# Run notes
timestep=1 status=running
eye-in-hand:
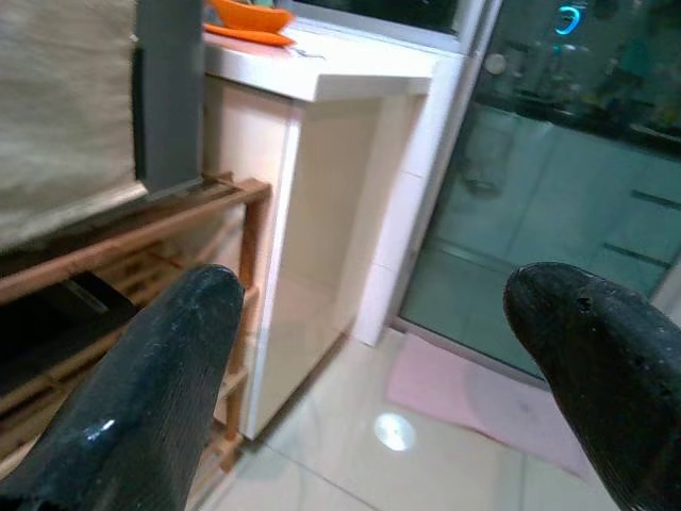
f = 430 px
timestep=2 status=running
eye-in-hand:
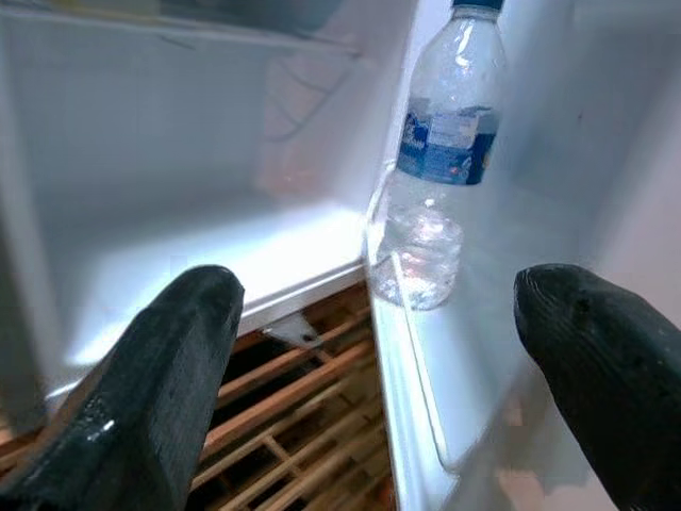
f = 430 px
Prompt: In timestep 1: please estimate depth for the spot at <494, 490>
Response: The depth is 98.0 cm.

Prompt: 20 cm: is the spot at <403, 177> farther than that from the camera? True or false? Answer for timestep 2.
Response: true

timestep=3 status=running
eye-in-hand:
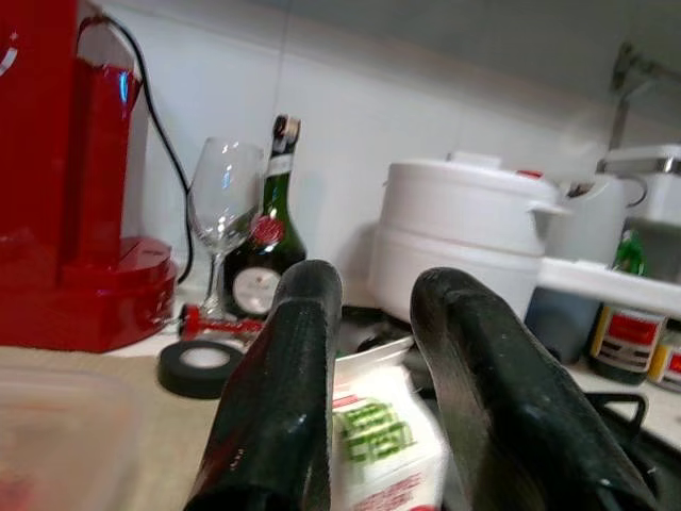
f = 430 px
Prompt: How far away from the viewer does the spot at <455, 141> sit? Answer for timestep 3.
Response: I'd estimate 69.5 cm.

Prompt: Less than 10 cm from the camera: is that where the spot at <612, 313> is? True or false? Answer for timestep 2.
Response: true

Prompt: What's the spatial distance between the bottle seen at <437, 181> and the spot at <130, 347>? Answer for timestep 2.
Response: Estimated: 23.4 cm.

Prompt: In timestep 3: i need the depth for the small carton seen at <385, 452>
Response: Around 14.8 cm.

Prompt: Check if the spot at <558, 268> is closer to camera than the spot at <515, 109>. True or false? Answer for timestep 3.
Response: true

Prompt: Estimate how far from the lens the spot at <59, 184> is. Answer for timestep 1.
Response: It's about 34.2 cm away.

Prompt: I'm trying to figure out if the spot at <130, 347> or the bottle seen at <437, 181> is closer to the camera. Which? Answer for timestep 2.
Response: The spot at <130, 347>.

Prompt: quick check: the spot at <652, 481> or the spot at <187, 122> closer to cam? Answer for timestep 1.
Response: The nearer one is the spot at <652, 481>.

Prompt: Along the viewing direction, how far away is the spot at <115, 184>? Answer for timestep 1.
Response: The camera is 39.2 cm from the spot at <115, 184>.

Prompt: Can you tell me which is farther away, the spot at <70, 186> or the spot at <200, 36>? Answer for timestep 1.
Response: The spot at <200, 36> lies farther out.

